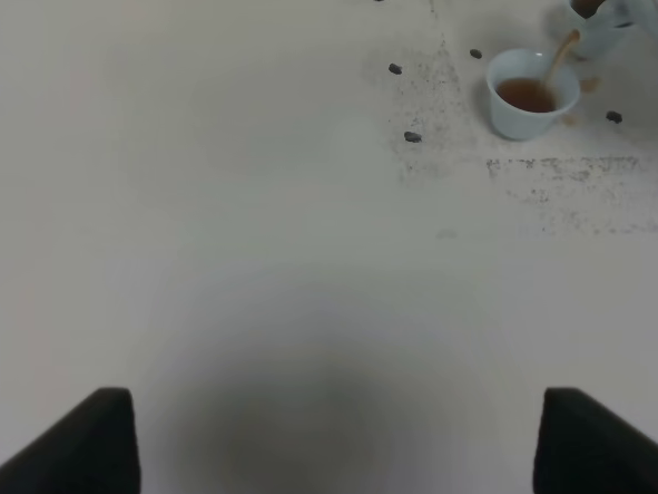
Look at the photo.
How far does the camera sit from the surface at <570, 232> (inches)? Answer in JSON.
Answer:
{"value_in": 15.5}
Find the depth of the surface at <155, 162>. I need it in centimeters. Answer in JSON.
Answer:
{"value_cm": 40.2}
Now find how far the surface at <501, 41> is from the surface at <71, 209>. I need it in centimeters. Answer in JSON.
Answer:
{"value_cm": 31.0}
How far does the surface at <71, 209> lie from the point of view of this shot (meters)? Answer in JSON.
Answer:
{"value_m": 0.378}
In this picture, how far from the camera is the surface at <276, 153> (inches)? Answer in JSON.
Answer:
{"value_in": 16.2}
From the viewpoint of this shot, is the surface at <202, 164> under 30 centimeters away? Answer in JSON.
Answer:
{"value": false}
